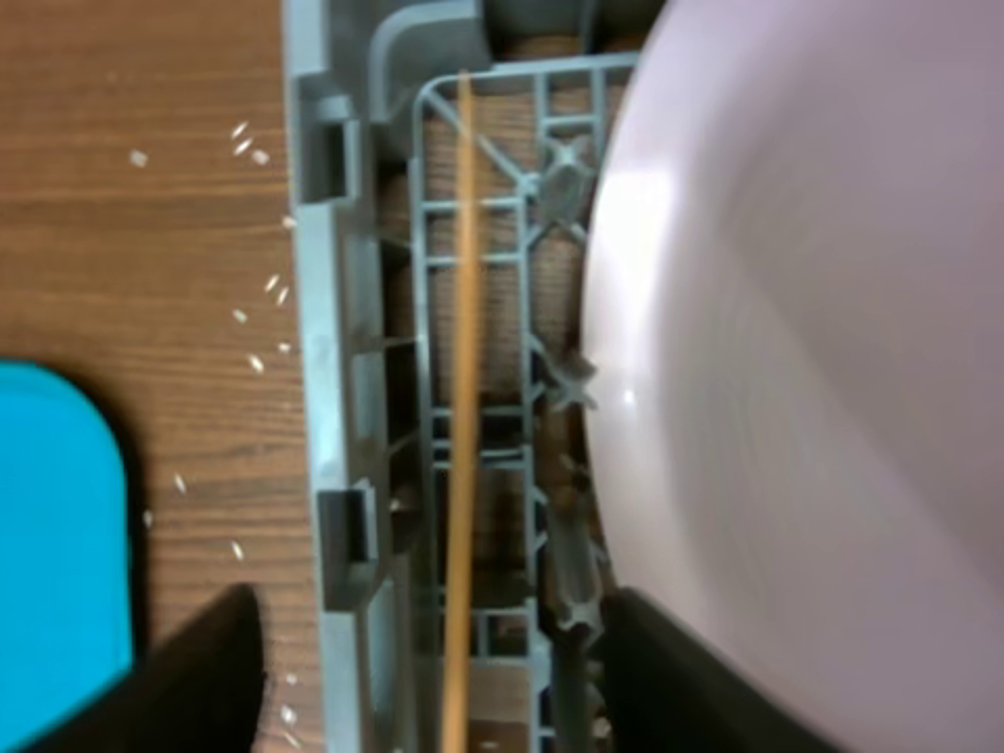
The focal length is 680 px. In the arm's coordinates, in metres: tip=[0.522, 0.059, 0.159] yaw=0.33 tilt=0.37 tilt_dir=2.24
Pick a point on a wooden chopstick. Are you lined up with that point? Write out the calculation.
Wooden chopstick: pixel (463, 480)
Where the gripper would land: (486, 440)
Gap right in the image ≈ -0.007 m
Gap up in the image ≈ -0.012 m
Image right, in the arm's axes = (cos(yaw), sin(yaw)) = (cos(0.33), sin(0.33)) = (0.946, 0.324)
Image up, in the arm's axes = (-sin(yaw), cos(yaw)) = (-0.324, 0.946)
Move = gap right × image right + gap up × image up = -0.007 × (0.946, 0.324) + (-0.012) × (-0.324, 0.946) = (-0.003, -0.014) m
Target = tip + move = (0.522, 0.059) + (-0.003, -0.014) = (0.519, 0.045) m
Distance to move = √((-0.003)² + (-0.014)²) = 0.014 m
Lined up (within 0.02 m)? 0.014 < 0.02, so yes
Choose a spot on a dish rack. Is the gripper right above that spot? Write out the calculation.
Dish rack: pixel (375, 53)
Where the gripper would land: (486, 440)
Gap right in the image ≈ -0.029 m
Gap up in the image ≈ 0.116 m
Image right, in the arm's axes = (cos(yaw), sin(yaw)) = (cos(0.33), sin(0.33)) = (0.946, 0.324)
Image up, in the arm's axes = (-sin(yaw), cos(yaw)) = (-0.324, 0.946)
Move = gap right × image right + gap up × image up = -0.029 × (0.946, 0.324) + 0.116 × (-0.324, 0.946) = (-0.065, 0.100) m
Target = tip + move = (0.522, 0.059) + (-0.065, 0.100) = (0.457, 0.159) m
Distance to move = √((-0.065)² + 0.100²) = 0.119 m
Lined up (within 0.02 m)? 0.119 ≥ 0.02, so no
